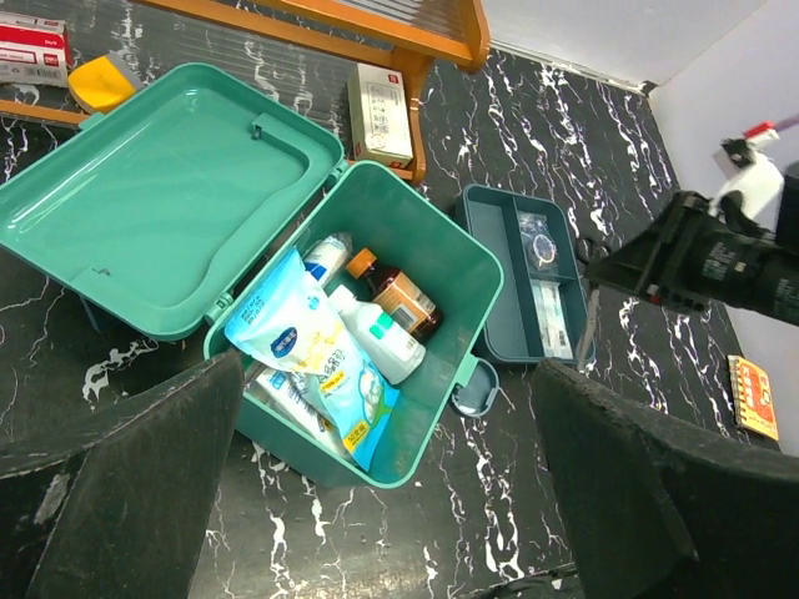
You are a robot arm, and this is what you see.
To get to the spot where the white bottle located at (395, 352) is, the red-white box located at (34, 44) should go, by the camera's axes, 30 centimetres right, 26 centimetres down and 3 centimetres forward.
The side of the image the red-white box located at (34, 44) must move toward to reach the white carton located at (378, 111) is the right.
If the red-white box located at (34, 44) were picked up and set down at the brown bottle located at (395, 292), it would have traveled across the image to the right.
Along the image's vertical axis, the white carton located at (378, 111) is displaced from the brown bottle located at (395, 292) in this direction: up.
